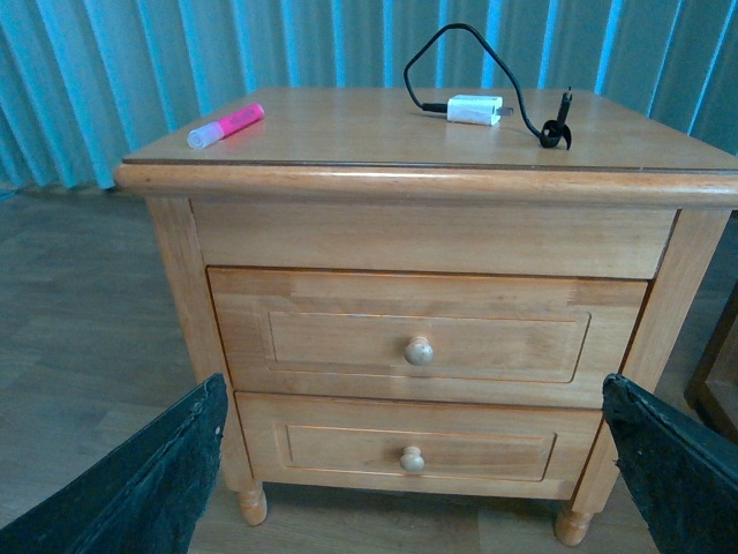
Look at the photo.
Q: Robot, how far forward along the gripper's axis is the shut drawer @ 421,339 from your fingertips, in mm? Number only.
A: 250
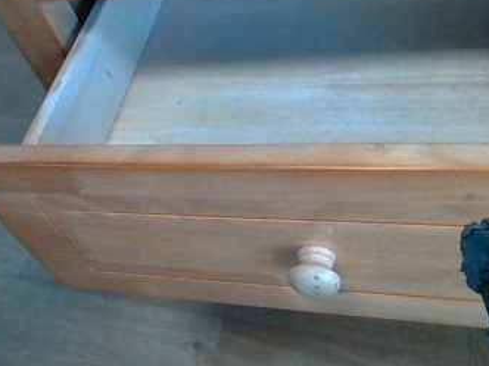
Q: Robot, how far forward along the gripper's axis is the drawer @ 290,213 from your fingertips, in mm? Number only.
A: 129
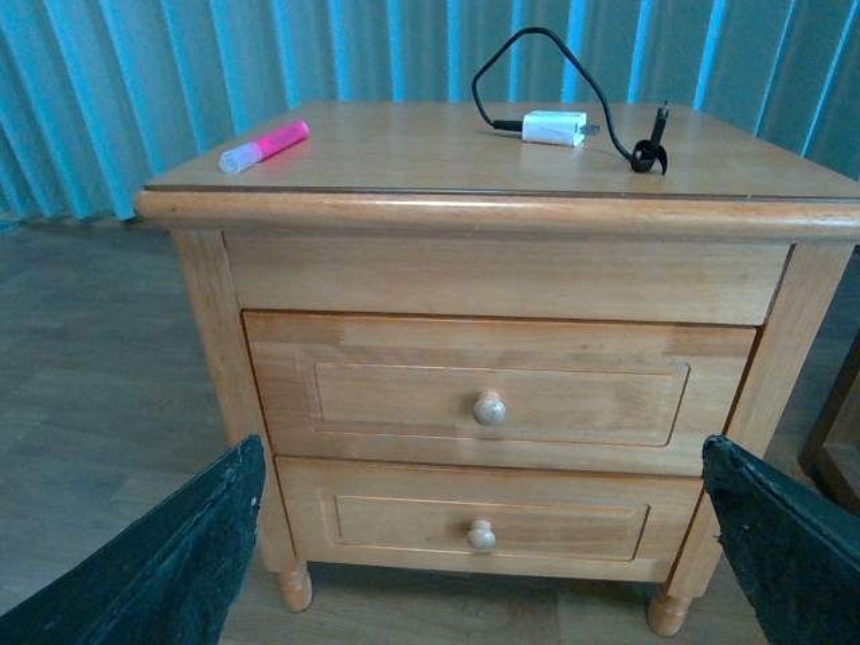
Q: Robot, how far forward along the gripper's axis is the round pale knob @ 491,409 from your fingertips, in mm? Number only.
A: 238
